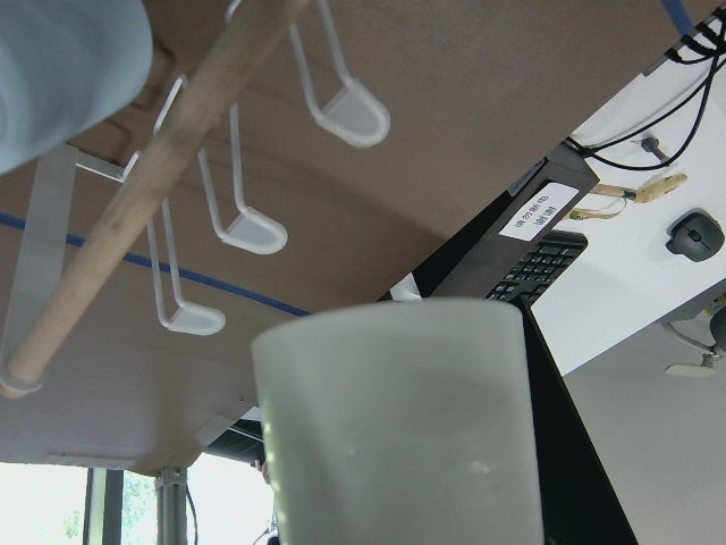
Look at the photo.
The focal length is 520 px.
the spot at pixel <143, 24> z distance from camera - 20.4 cm
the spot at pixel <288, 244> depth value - 45.7 cm
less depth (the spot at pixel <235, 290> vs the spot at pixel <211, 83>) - the spot at pixel <211, 83>
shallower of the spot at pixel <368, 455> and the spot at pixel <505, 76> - the spot at pixel <368, 455>
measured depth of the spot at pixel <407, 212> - 46.3 cm
